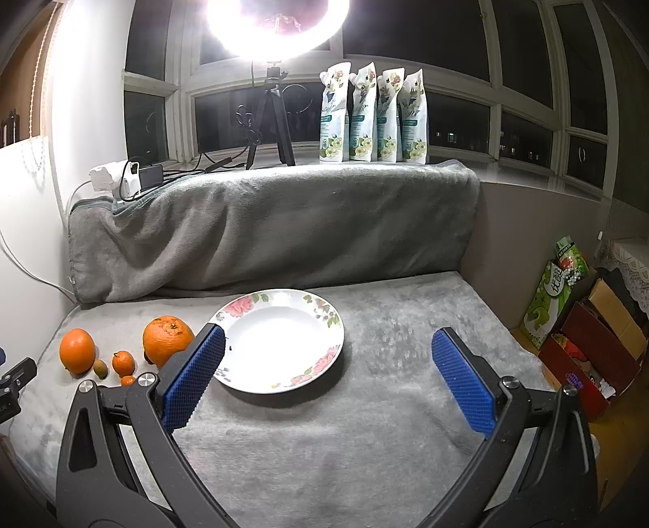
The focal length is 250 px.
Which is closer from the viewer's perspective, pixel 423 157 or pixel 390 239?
pixel 390 239

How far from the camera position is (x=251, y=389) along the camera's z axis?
21.8 centimetres

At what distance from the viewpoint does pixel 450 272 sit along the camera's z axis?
43.5 centimetres

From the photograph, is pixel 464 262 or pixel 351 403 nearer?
pixel 351 403

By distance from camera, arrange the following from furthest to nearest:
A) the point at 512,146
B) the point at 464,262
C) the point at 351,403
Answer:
the point at 512,146 → the point at 464,262 → the point at 351,403

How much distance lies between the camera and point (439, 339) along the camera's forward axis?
0.346ft

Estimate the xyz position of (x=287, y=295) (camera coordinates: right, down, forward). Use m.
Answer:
(-0.057, 0.057, 0.360)

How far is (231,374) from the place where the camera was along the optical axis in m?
0.241

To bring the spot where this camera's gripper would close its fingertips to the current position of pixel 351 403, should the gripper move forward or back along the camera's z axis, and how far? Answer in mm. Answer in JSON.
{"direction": "forward", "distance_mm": 99}

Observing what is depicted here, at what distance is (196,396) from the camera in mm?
77

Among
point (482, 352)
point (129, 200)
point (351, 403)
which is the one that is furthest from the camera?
point (129, 200)

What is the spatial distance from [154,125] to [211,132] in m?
0.287

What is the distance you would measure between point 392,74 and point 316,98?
0.634 meters

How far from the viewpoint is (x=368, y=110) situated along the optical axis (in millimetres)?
458

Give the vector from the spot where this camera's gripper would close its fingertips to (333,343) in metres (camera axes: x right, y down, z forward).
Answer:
(0.007, 0.065, 0.149)

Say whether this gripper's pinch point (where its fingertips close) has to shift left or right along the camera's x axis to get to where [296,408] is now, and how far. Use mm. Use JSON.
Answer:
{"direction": "left", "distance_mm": 32}

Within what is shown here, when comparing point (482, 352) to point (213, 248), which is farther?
point (213, 248)

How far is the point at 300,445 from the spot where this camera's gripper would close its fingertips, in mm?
153

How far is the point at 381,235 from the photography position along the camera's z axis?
396mm

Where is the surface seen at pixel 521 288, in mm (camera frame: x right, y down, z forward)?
(529, 88, 522)

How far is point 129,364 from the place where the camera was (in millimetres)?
234

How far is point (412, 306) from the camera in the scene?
364 millimetres

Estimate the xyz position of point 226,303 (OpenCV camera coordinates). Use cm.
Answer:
(-16.6, 7.7, 38.5)

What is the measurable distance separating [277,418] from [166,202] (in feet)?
1.127

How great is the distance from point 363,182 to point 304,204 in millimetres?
93

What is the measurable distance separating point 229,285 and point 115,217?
0.237 m

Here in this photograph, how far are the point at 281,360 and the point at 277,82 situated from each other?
1.483 feet
